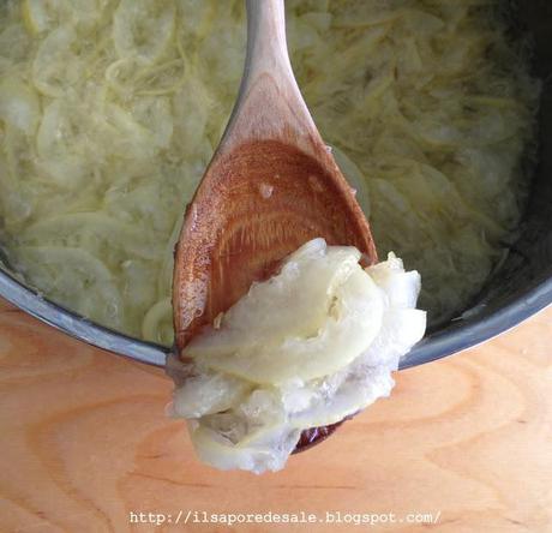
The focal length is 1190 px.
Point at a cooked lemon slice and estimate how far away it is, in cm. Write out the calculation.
Location: (317, 347)
Edge pixels: (211, 369), (382, 306)
Span in the image = √((382 − 211)² + (369 − 306)²) = 182 px
True span ≈ 5.2 cm
Distance = focal length × true span ÷ span in the image = 1190 × 5.2 ÷ 182 = 34.0 cm
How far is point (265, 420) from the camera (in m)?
0.338
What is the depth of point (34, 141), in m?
0.440
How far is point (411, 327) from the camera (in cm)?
35.1
